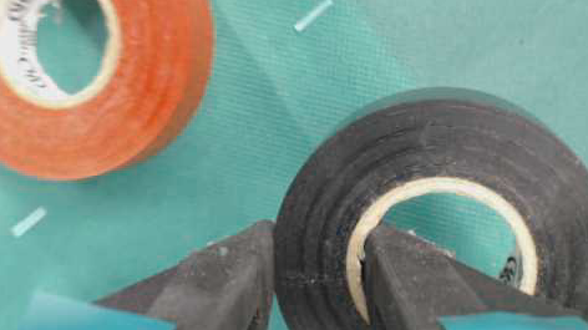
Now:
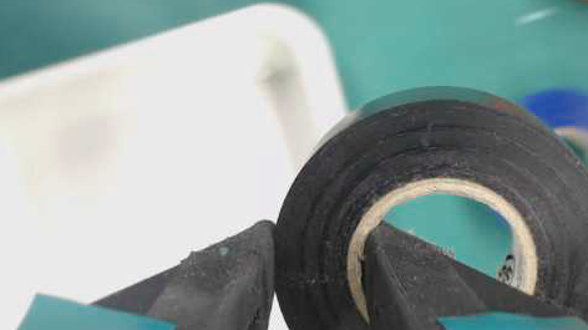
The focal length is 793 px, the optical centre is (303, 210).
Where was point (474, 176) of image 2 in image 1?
moved
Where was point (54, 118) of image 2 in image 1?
out of view
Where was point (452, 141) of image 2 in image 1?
moved
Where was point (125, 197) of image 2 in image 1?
out of view
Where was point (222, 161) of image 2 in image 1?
out of view
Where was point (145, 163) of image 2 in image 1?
out of view
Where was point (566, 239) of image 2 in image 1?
moved
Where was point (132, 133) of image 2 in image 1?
out of view
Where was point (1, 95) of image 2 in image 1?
out of view
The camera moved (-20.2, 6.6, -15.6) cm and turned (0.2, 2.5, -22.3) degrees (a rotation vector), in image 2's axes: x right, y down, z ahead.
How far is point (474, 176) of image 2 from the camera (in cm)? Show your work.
Same point in image 1: it moved, so can't triangulate
Estimated depth ≈ 14.8 cm
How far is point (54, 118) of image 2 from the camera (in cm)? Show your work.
Same point in image 1: out of view, so can't triangulate
Estimated depth ≈ 43.7 cm
